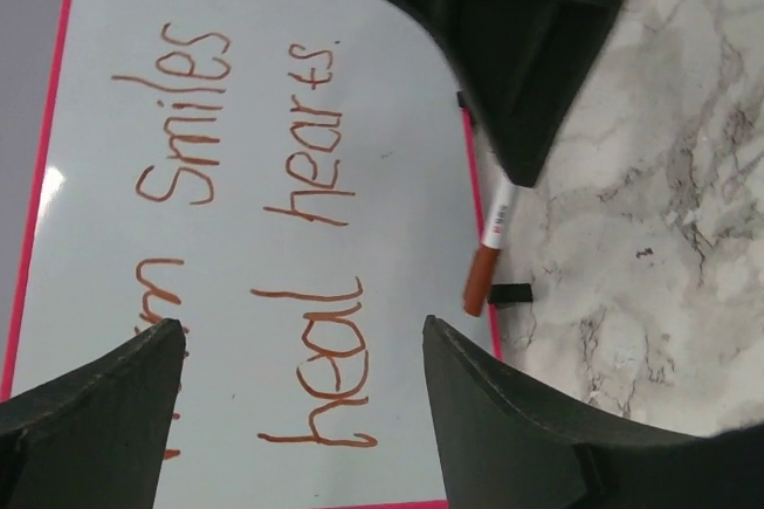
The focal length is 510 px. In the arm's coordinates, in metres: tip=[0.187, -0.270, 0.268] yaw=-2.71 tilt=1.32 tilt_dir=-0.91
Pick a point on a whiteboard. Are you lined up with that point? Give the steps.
Whiteboard: at (389, 131)
Spot straight below the gripper: (566, 396)
Error right in the image ~ -0.068 m
Error up in the image ~ 0.188 m
Image right, in the arm's axes = (cos(yaw), sin(yaw)) = (cos(-2.71), sin(-2.71)) = (-0.908, -0.418)
Image up, in the arm's axes = (-sin(yaw), cos(yaw)) = (0.418, -0.908)
Move = error right * image right + error up * image up = -0.068 * (-0.908, -0.418) + 0.188 * (0.418, -0.908) = (0.140, -0.142) m
Target = tip + move = (0.187, -0.270) + (0.140, -0.142) = (0.327, -0.412) m
Length of the move = sqrt(0.140**2 + (-0.142)**2) = 0.199 m
Lined up (within 0.02 m)? 0.199 >= 0.02, so no
